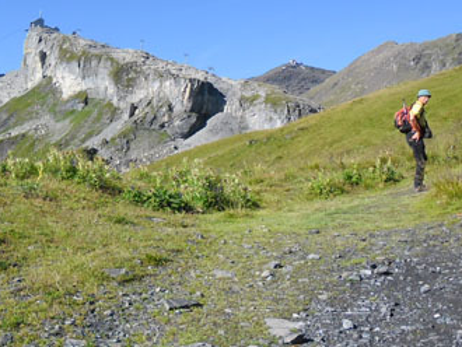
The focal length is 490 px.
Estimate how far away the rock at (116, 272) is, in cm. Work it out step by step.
Edges: (105, 272), (127, 271)
Actual size ≈ 23.8 cm
Apparent size = √((127 - 105)² + (272 - 271)²) = 22 px
Distance = focal length · actual size / apparent size = 490 · 23.8 / 22 = 530.1 cm
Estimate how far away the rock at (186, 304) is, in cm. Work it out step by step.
Edges: (165, 305), (201, 303)
Actual size ≈ 31.0 cm
Apparent size = √((201 - 165)² + (305 - 303)²) = 36 px
Distance = focal length · actual size / apparent size = 490 · 31.0 / 36 = 421.9 cm
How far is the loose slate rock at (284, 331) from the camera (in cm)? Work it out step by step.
Edges: (265, 324), (305, 327)
Actual size ≈ 28.8 cm
Apparent size = √((305 - 265)² + (327 - 324)²) = 40 px
Distance = focal length · actual size / apparent size = 490 · 28.8 / 40 = 352.8 cm
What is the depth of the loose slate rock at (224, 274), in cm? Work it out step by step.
Edges: (212, 273), (234, 275)
Actual size ≈ 22.4 cm
Apparent size = √((234 - 212)² + (275 - 273)²) = 22 px
Distance = focal length · actual size / apparent size = 490 · 22.4 / 22 = 498.9 cm
